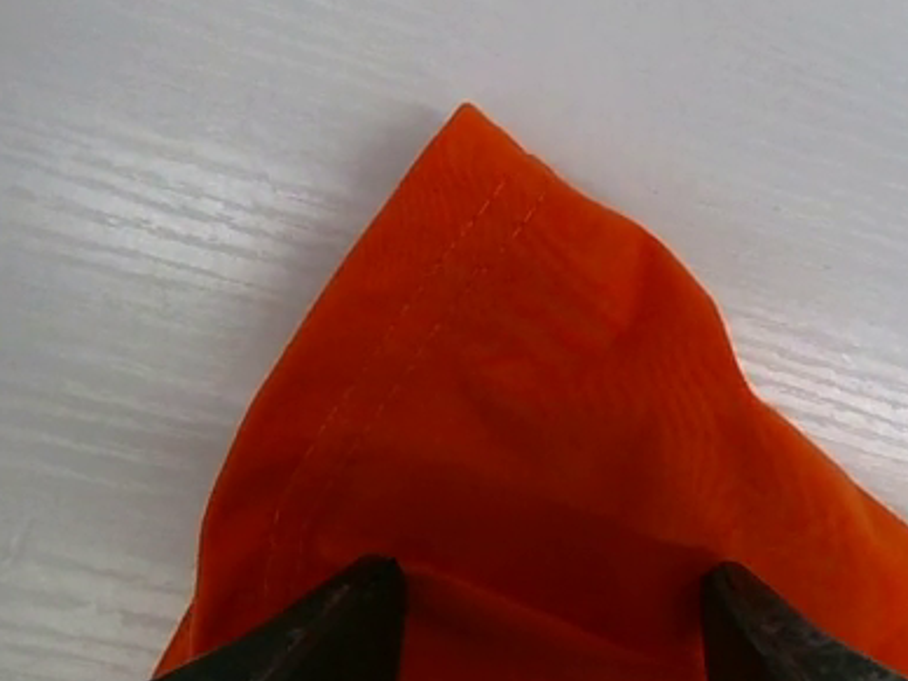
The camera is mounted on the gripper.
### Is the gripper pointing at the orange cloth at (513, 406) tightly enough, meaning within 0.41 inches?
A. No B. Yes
A.

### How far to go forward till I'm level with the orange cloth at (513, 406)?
17 millimetres

